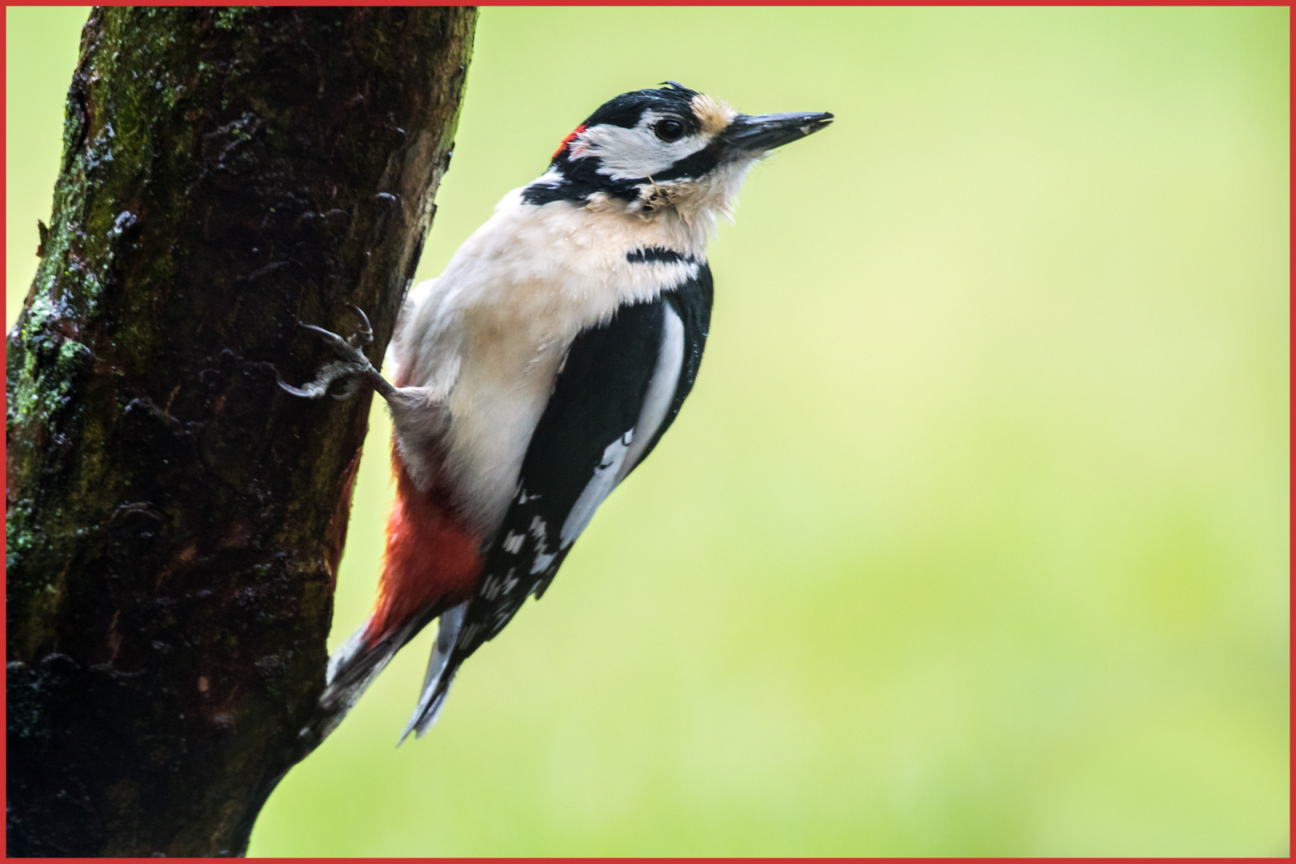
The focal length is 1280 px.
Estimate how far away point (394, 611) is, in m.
0.33
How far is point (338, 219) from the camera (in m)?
0.26
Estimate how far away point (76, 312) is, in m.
0.26
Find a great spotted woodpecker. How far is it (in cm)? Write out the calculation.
Location: (545, 372)
Opposite edges: (327, 730), (700, 98)
Size in the image = sqrt((700 - 327)**2 + (730 - 98)**2) = 734 px
Physical size ~ 18.5 cm
Distance from the camera = focal length * physical size / size in the image = 1280 * 18.5 / 734 = 32.3 cm
